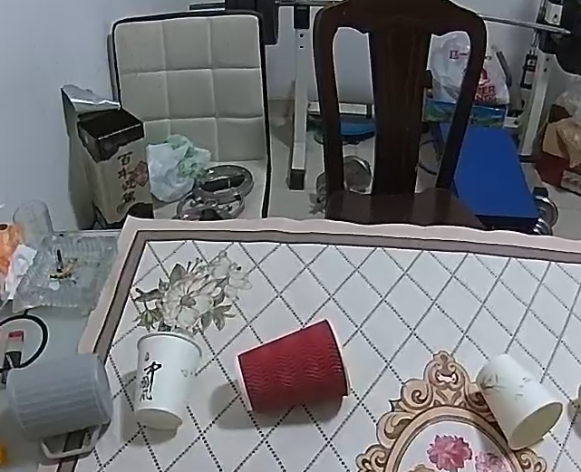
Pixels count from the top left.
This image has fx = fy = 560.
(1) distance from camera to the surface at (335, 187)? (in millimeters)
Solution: 1468 mm
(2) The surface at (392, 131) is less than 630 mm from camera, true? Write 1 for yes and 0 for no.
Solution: 0
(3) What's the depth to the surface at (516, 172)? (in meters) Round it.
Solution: 1.89 m
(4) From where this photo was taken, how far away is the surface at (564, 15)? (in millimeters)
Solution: 1912 mm
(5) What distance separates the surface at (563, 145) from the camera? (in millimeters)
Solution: 2120 mm
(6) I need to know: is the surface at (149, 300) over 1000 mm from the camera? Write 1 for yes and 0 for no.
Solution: 0
